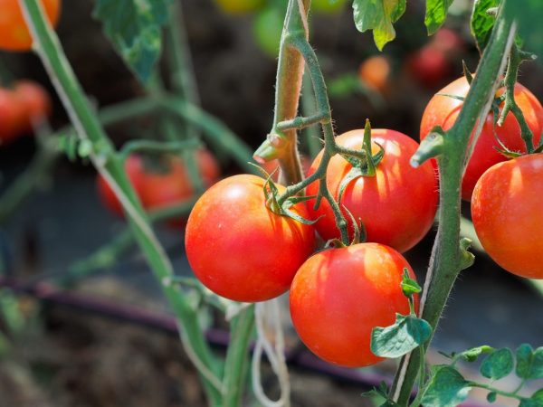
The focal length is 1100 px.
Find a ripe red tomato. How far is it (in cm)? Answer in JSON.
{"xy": [381, 193], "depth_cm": 58.6}
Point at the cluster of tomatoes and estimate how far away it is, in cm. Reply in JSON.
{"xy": [328, 274], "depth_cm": 56.6}
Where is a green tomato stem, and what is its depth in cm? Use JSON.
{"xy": [512, 101], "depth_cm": 58.3}
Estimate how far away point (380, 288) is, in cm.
56.2
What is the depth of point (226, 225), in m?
0.590
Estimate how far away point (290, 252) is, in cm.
59.4
